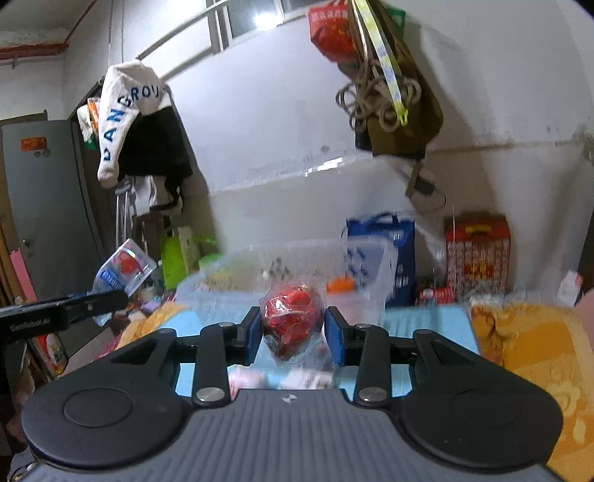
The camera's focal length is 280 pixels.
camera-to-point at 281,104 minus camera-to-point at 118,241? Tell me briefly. About -55.0 centimetres.
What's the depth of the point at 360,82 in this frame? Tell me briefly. It's 67.9 centimetres away.
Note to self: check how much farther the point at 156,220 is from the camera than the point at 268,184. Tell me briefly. 30.3 centimetres behind.
